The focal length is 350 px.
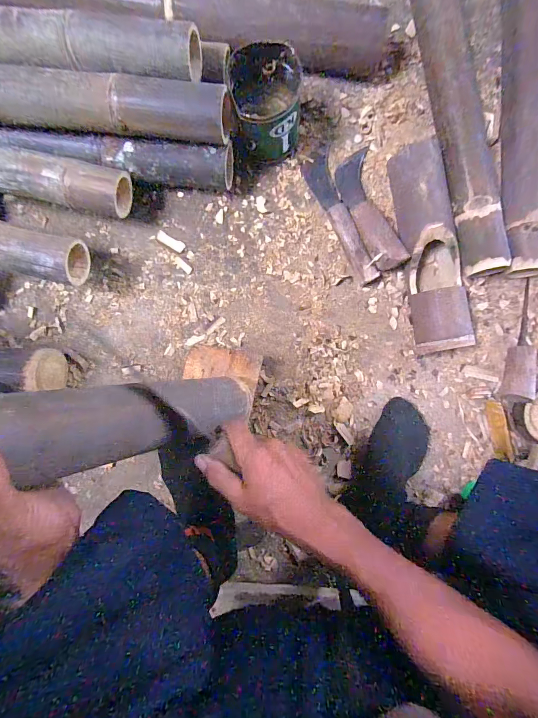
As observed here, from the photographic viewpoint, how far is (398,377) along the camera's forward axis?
571mm

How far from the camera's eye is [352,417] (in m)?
0.567

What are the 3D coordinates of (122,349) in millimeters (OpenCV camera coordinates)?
(-242, -16, 576)

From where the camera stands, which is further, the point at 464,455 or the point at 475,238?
the point at 464,455

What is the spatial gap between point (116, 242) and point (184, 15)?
332mm

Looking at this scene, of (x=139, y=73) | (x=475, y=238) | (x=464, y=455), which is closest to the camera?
(x=139, y=73)

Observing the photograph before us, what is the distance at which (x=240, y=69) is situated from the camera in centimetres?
47.5

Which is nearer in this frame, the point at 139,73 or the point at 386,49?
the point at 139,73

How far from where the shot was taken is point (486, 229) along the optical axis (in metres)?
0.498

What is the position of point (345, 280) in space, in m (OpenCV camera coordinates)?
(0.124, -0.126, 0.565)

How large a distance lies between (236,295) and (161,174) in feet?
0.693

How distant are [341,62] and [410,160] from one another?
0.682ft

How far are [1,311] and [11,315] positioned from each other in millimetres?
17

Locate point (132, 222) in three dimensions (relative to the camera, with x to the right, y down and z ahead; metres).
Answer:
(-0.221, -0.222, 0.568)

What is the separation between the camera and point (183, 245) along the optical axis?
568 mm

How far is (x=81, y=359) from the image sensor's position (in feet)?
1.896

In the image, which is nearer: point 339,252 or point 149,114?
point 149,114

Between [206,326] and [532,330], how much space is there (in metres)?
0.520

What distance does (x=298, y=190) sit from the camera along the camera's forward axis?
56.1 cm

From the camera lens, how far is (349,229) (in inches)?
21.03

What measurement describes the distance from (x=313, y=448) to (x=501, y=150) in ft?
1.793

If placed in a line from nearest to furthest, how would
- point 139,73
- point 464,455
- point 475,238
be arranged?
1. point 139,73
2. point 475,238
3. point 464,455

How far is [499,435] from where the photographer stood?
55.5 centimetres
